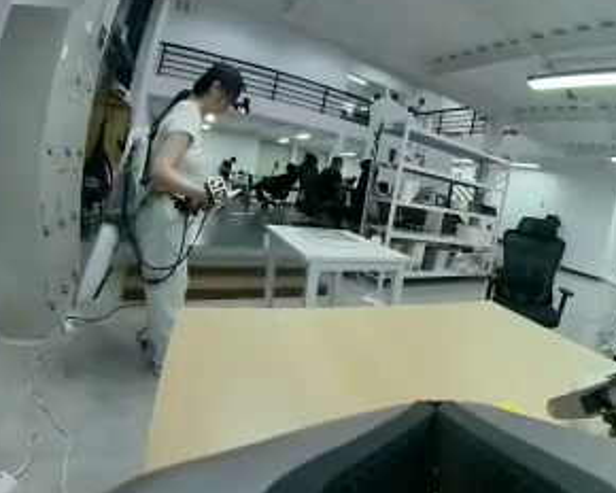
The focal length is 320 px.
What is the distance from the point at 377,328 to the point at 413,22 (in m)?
3.173

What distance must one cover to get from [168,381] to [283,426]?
0.666 ft

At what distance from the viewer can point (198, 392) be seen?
0.491 m

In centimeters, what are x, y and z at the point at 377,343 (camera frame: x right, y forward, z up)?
(14.4, 68.4, -21.6)

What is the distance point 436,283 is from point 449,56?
284.8 centimetres

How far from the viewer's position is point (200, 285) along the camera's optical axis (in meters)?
2.837

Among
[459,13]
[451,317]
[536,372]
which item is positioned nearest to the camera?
[536,372]

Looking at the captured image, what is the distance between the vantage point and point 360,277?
3887 mm

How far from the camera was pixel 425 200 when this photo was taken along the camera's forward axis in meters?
3.614

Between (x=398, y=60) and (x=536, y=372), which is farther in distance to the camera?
(x=398, y=60)

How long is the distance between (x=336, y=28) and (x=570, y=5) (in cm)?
228.2

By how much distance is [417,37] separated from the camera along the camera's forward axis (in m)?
2.941

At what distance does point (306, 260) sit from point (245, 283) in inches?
63.54

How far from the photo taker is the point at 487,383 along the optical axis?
20.38 inches

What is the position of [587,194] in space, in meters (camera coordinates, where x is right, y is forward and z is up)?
(4.122, 3.544, 0.841)

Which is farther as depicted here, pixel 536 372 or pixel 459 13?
pixel 459 13

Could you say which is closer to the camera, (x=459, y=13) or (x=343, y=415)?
(x=343, y=415)

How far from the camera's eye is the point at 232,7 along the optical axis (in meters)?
2.808

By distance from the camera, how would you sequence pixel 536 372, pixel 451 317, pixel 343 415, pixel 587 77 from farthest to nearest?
pixel 587 77
pixel 451 317
pixel 536 372
pixel 343 415

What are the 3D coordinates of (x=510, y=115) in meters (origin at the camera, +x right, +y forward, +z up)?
(2.901, 3.910, 2.042)

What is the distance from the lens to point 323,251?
1549 millimetres

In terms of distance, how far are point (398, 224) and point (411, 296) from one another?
1184 millimetres

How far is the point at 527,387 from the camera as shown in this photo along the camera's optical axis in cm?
49.1
